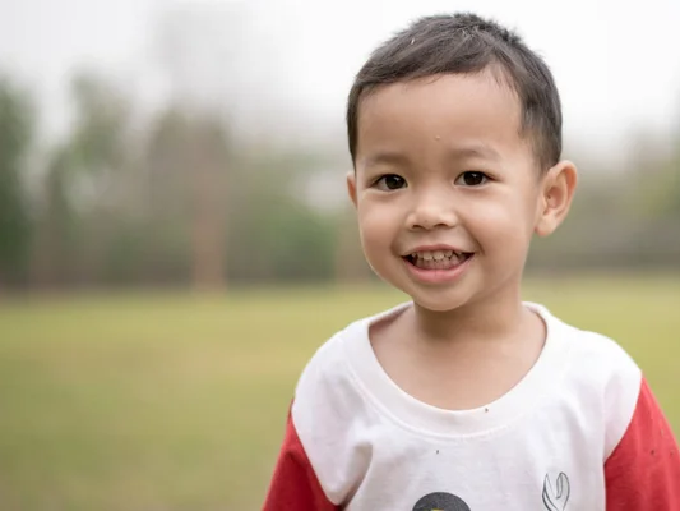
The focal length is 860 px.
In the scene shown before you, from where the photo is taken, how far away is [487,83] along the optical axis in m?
1.04

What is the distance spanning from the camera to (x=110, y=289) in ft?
23.9

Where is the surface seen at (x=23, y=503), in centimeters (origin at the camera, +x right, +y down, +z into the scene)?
(-95, 75, 259)

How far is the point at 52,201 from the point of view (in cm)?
663

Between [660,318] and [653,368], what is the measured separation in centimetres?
228

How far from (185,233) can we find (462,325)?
7.20 metres

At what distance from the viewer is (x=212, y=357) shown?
17.4 ft

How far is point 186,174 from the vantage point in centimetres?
857

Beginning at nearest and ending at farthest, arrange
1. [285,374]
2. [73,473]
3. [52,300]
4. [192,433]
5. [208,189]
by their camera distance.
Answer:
[73,473], [192,433], [285,374], [52,300], [208,189]

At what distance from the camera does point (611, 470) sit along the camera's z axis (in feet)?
3.50

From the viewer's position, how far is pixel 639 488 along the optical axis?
1.06 metres

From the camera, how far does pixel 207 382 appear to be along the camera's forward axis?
14.8ft

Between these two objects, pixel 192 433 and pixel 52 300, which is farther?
pixel 52 300

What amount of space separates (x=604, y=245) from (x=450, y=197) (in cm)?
826

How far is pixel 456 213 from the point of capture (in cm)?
103

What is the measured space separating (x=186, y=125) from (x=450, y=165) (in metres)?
7.72

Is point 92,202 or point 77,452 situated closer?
point 77,452

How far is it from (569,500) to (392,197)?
1.41 ft

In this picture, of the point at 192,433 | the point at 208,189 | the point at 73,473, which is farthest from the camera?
the point at 208,189

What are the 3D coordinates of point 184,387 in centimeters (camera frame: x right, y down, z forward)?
(-79, 67, 438)

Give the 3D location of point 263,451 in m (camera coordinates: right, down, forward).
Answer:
(-0.28, 0.72, 3.17)

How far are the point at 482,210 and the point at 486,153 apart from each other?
7 centimetres

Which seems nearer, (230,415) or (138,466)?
(138,466)
